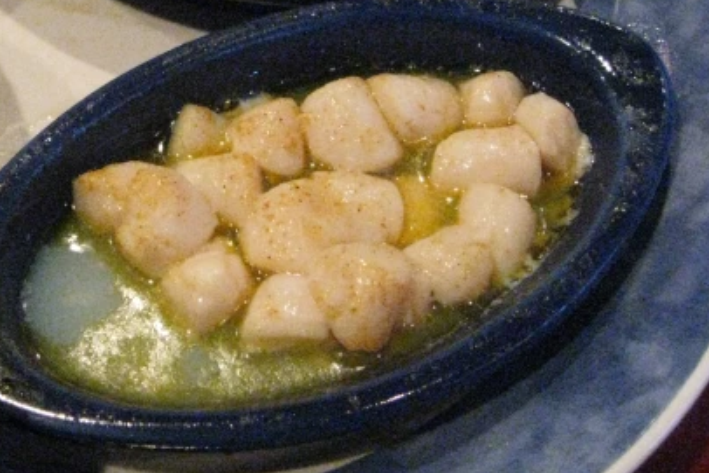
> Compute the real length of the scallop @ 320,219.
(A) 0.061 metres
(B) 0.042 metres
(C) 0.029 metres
B
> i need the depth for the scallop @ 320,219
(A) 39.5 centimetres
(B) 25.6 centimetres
A
